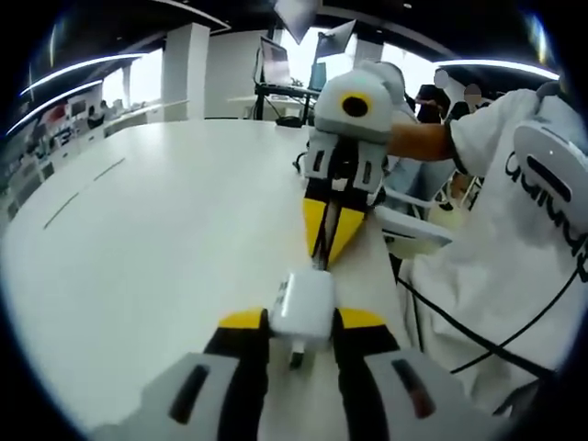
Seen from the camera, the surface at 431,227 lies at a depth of 41.2 cm.
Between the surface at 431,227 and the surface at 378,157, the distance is 36.1 cm.
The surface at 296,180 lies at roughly 29.8 cm from the camera.
